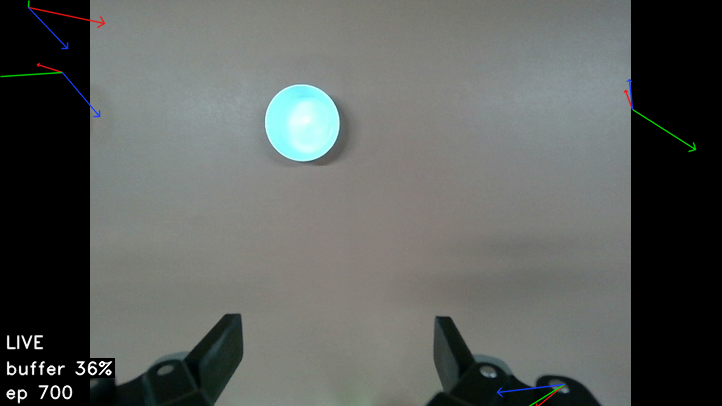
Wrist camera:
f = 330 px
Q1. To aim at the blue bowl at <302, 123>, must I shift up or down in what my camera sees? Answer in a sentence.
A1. That's a move up.

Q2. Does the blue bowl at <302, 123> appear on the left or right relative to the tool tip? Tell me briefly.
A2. Left for the blue bowl at <302, 123>.

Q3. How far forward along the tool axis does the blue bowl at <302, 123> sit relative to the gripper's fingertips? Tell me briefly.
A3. Roughly 16.2 inches ahead of the tips.

